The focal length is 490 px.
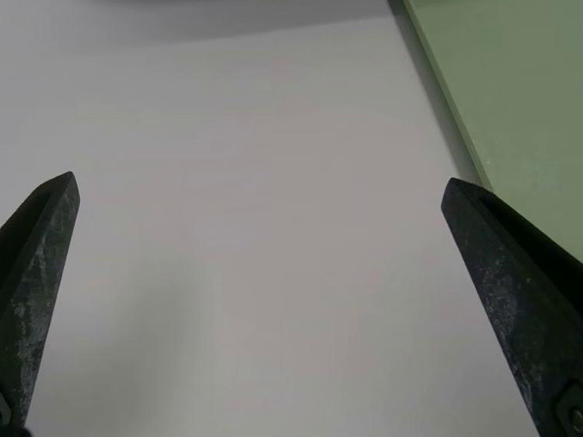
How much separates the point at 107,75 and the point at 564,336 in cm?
34.0

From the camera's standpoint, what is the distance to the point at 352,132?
343 mm

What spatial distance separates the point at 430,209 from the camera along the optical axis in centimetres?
32.2

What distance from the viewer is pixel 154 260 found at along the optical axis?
289mm

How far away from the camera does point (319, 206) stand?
1.037 ft

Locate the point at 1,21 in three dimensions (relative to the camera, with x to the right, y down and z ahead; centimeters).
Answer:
(-23.3, -16.0, 36.3)

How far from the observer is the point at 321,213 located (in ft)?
1.030

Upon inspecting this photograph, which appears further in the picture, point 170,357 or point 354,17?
point 354,17

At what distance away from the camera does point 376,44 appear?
1.248 feet

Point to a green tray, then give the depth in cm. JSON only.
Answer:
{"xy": [571, 81], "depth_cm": 37.5}

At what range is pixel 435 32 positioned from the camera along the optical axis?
38.6 centimetres

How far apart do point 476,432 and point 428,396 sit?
2.8cm

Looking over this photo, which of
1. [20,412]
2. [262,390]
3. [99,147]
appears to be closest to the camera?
[20,412]

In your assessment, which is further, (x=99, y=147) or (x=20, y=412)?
(x=99, y=147)

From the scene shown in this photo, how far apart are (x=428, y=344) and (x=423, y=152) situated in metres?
0.127

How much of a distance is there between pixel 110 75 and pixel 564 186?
317 mm

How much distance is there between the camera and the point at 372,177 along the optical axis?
1.078 ft

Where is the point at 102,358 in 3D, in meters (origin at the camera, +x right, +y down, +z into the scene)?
(-0.105, 0.078, 0.262)
